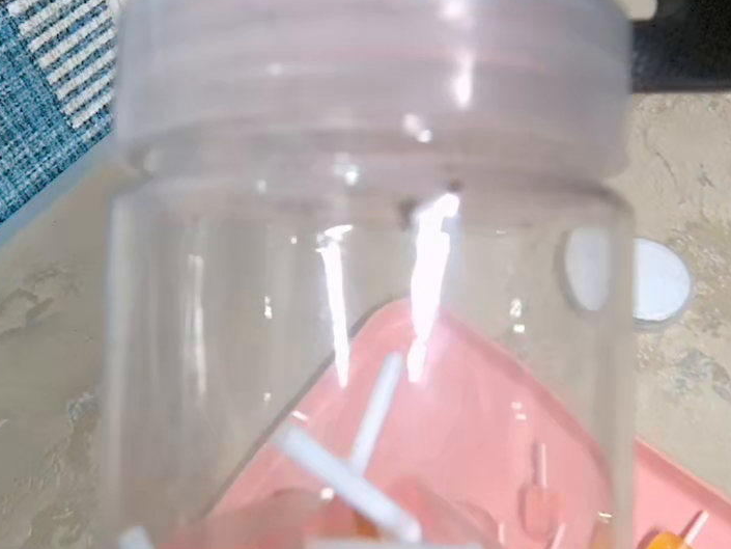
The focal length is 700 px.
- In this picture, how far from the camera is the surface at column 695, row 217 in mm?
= 427
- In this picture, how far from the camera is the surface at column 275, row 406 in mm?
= 63
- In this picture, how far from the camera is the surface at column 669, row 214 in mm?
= 431
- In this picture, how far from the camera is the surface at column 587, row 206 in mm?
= 69
